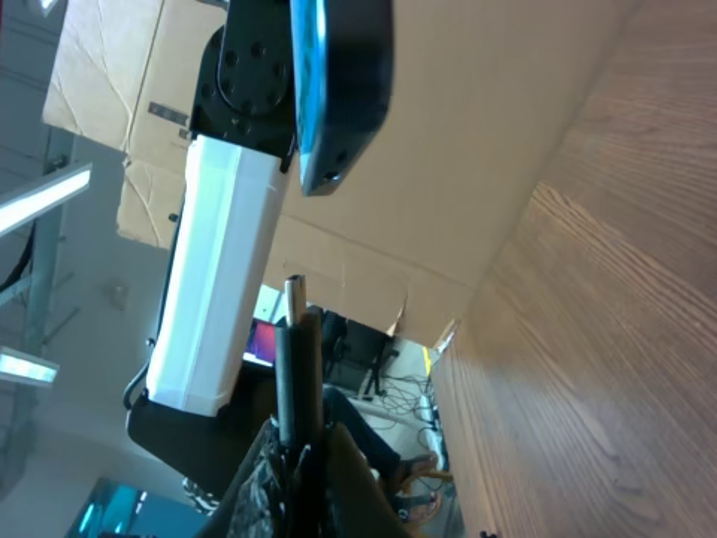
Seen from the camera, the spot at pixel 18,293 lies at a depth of 4194 mm.
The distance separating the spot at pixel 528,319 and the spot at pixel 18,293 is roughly 4852 mm.
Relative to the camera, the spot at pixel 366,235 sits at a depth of 912 mm.
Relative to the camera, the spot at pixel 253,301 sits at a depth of 298 mm.
